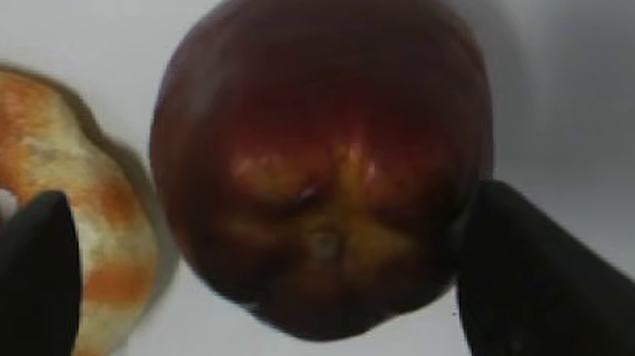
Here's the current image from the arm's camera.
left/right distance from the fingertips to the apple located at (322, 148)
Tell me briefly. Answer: My estimate is 0.3 in to the right.
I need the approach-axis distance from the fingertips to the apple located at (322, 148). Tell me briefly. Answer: Roughly 0.2 in ahead of the tips.
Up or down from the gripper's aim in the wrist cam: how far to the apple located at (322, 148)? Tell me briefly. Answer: About 0.6 in up.
